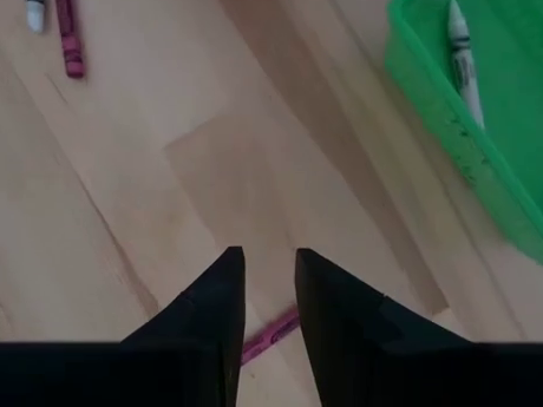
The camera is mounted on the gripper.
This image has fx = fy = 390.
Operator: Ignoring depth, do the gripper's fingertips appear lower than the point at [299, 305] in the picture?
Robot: no
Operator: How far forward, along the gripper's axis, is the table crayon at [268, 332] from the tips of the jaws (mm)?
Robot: 74
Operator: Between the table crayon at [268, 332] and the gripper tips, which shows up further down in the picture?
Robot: the table crayon at [268, 332]
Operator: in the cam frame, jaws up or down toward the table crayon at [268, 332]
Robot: down
